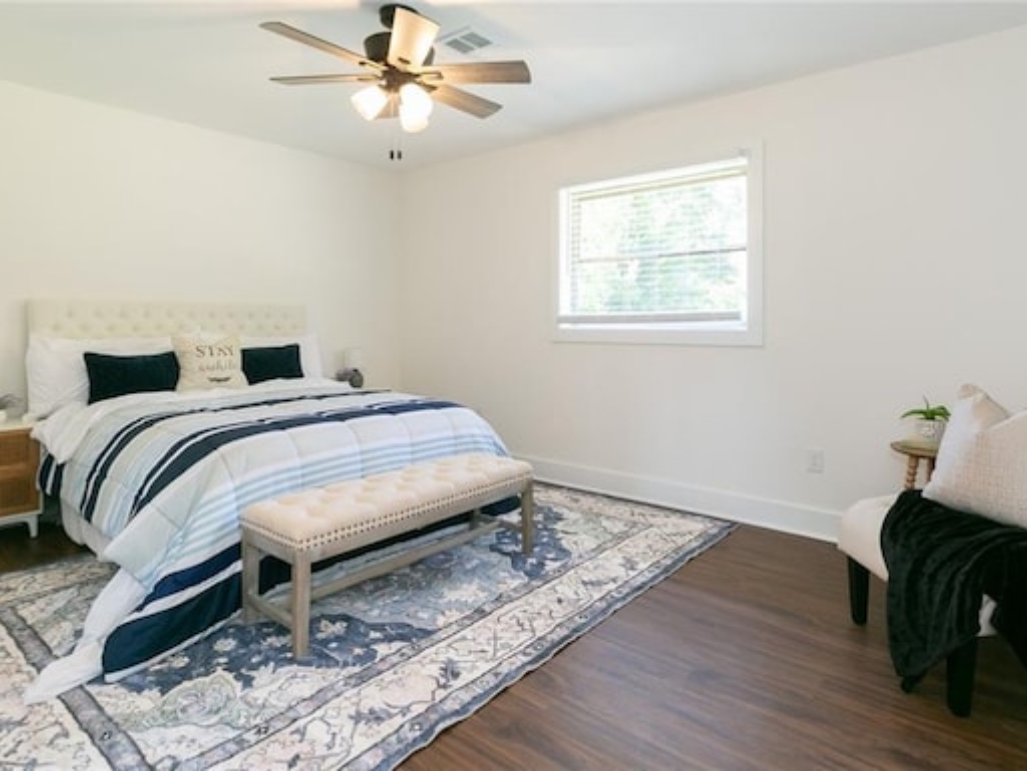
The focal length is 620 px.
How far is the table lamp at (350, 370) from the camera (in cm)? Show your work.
Endpoints: (352, 347), (352, 386)
True size ≈ 31.8 cm
Size in pixels = 386 - 347 = 39 px
Depth = focal length * true size / size in pixels = 620 * 31.8 / 39 = 505.5 cm
